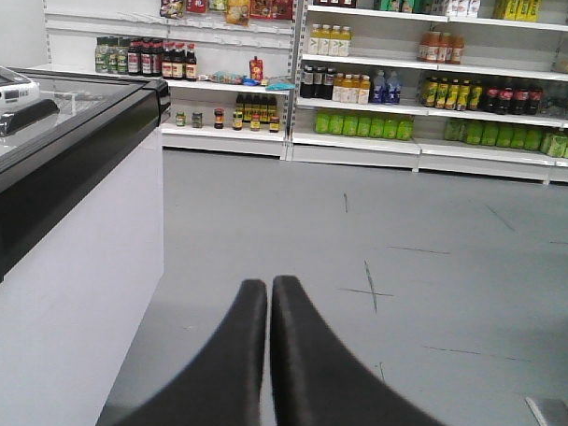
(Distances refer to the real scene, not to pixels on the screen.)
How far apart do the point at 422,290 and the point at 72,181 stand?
5.157ft

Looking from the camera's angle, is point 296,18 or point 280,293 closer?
point 280,293

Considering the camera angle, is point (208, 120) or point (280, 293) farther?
point (208, 120)

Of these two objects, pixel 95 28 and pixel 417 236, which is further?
pixel 95 28

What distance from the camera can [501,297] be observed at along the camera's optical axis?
1883 mm

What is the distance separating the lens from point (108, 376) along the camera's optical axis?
0.847 m

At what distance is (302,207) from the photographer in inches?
98.85

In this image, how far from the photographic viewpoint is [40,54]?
10.564 feet

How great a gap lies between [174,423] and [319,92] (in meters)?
3.272

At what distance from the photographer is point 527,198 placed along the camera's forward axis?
2956 mm

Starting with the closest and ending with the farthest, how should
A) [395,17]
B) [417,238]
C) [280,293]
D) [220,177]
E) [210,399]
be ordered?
[210,399], [280,293], [417,238], [220,177], [395,17]

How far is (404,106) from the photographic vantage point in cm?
321.1

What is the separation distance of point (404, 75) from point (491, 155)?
82.3 centimetres

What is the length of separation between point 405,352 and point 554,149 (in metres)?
2.407

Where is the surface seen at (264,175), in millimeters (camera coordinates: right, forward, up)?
(-123, 2927, 241)

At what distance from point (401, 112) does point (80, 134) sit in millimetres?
2775

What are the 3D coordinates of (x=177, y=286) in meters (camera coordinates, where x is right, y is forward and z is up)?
(-0.396, 1.713, -0.271)

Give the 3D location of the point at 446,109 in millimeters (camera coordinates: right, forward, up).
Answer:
(1105, 3190, 707)

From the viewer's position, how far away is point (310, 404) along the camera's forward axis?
0.220ft

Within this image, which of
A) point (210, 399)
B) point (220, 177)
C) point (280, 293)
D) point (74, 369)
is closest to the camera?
point (210, 399)

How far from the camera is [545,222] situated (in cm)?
262.2

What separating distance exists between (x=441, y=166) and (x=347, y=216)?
1.131 metres

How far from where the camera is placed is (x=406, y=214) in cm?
255.4
